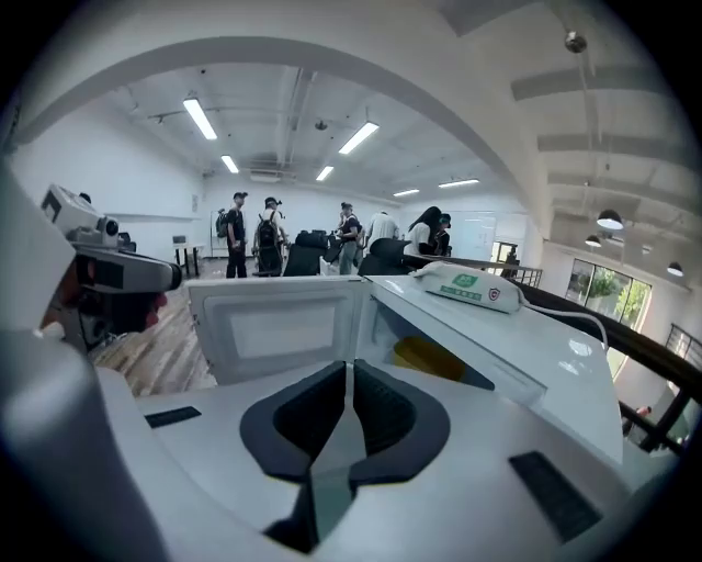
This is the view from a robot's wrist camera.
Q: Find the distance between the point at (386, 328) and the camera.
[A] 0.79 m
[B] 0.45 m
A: B
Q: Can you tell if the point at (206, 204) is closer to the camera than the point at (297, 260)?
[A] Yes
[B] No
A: B
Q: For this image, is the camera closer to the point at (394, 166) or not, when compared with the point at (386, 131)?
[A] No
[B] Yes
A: A
